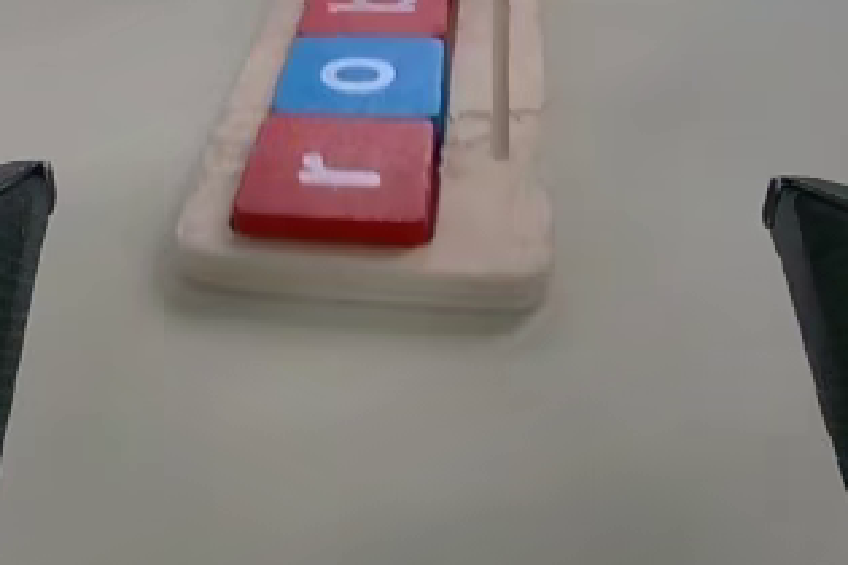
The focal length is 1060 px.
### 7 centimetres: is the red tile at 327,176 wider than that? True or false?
False.

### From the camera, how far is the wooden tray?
The estimated depth of the wooden tray from the camera is 15.5 centimetres.

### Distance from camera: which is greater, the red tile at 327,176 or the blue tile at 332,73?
Ranking the red tile at 327,176 and the blue tile at 332,73 by depth, the farther comes out as the blue tile.

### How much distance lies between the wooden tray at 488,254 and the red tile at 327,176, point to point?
The red tile at 327,176 lies at a distance from the wooden tray at 488,254 of about 2.8 centimetres.

